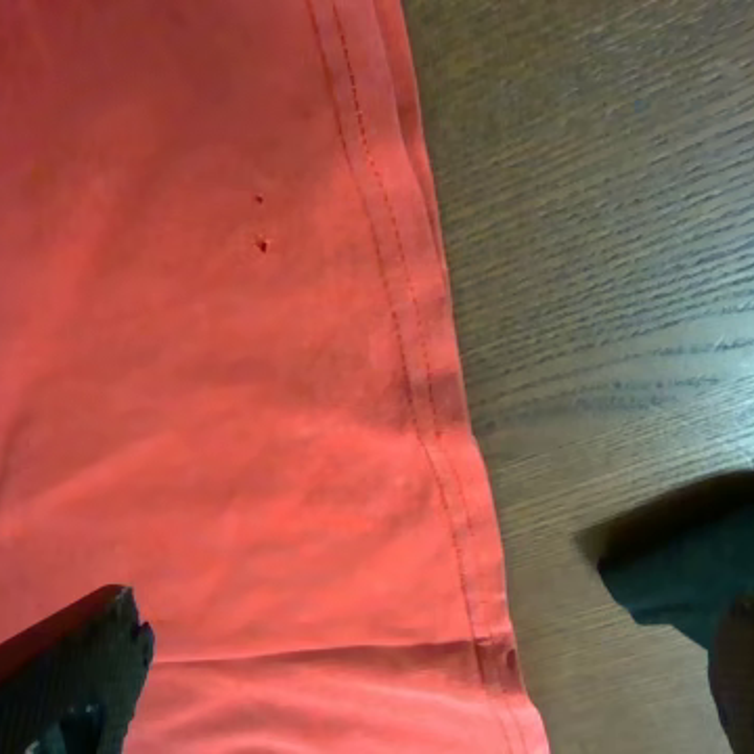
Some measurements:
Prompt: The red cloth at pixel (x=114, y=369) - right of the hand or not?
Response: no

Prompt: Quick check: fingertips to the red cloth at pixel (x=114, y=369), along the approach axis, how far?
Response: 10.6 cm

